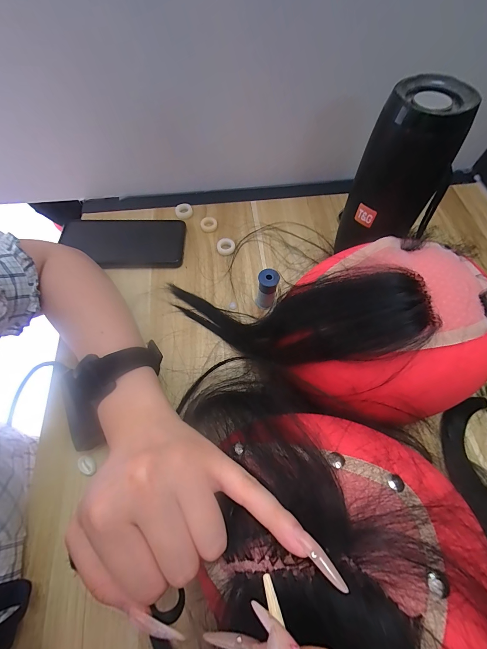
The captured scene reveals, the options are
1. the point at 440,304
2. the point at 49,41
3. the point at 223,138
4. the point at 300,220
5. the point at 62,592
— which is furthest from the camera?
the point at 300,220

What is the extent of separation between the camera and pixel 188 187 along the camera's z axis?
40.3cm

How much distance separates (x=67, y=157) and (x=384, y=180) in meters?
0.310

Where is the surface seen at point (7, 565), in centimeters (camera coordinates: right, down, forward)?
(-17.1, 17.5, 20.0)

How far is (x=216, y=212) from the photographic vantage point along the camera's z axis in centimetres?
40.2

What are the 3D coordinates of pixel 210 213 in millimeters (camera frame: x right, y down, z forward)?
(-49, -162, 401)

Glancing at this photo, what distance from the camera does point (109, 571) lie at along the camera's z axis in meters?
0.133

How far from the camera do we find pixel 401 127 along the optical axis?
0.214 m

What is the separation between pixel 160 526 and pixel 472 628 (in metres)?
0.143

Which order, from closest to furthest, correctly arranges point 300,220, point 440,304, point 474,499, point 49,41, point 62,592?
point 49,41, point 440,304, point 62,592, point 474,499, point 300,220

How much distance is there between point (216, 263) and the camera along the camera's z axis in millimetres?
358

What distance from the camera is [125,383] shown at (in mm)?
215

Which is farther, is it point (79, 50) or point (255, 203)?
point (255, 203)

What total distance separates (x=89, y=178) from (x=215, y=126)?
16.3 cm

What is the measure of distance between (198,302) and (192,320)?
25mm

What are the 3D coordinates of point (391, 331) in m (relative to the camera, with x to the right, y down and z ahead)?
(0.098, 0.005, 0.184)

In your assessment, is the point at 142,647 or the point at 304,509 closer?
the point at 304,509

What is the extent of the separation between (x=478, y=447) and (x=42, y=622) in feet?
1.286

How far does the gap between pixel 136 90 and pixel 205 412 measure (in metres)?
0.240

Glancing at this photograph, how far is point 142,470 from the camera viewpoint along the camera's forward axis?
0.469 feet

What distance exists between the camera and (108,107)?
0.631 feet

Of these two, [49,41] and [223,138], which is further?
[223,138]

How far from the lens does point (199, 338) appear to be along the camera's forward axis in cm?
31.1
